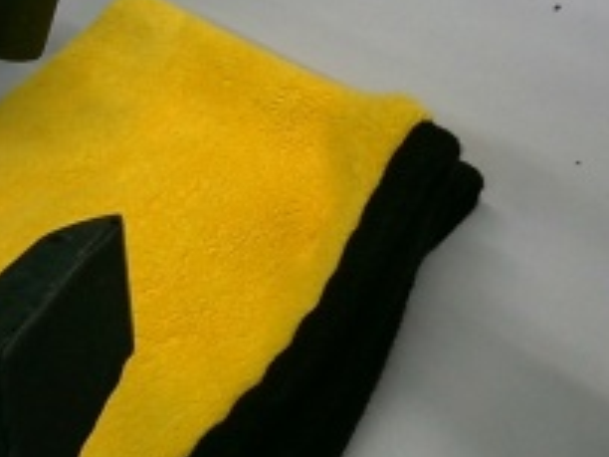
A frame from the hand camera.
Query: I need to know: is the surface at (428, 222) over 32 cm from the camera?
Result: No
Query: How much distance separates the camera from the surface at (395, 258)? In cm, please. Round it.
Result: Approximately 15 cm
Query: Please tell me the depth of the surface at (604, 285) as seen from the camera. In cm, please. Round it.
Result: Approximately 14 cm
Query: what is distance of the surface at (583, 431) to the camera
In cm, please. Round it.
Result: Approximately 13 cm
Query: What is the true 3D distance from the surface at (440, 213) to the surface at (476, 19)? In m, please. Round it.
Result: Approximately 0.08 m
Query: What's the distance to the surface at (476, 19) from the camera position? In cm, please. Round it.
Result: Approximately 20 cm
